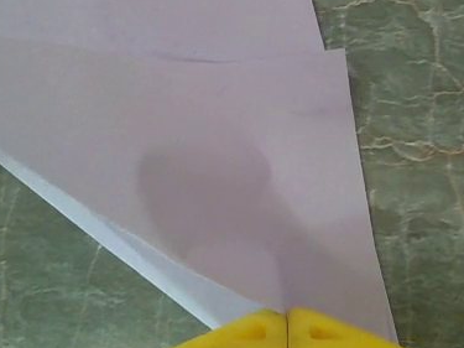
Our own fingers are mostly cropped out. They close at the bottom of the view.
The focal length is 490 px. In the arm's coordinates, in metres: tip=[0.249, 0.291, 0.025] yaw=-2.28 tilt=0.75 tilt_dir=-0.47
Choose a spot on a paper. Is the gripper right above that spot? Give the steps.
Paper: pixel (136, 43)
Spot straight below the gripper: (303, 328)
Offset right in the picture: about -0.044 m
Offset up in the picture: about 0.071 m
Picture right, in the arm's axes = (cos(yaw), sin(yaw)) = (cos(-2.28), sin(-2.28)) = (-0.651, -0.759)
Picture up, in the arm's axes = (-sin(yaw), cos(yaw)) = (0.759, -0.651)
Move = offset right * picture right + offset up * picture up = -0.044 * (-0.651, -0.759) + 0.071 * (0.759, -0.651) = (0.083, -0.013) m
Target = tip + move = (0.249, 0.291) + (0.083, -0.013) = (0.332, 0.278) m
Distance to move = sqrt(0.083^2 + (-0.013)^2) = 0.084 m
Lined up (within 0.02 m)? 0.084 >= 0.02, so no
